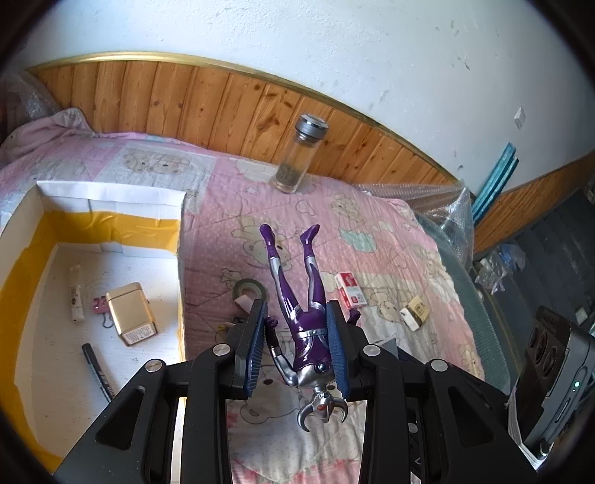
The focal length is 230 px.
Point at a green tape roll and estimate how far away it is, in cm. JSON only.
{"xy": [251, 288], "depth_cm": 31.9}
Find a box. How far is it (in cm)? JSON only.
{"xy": [121, 232], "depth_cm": 23.3}
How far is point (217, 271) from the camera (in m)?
0.320
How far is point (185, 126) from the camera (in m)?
0.474
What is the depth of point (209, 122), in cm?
48.4
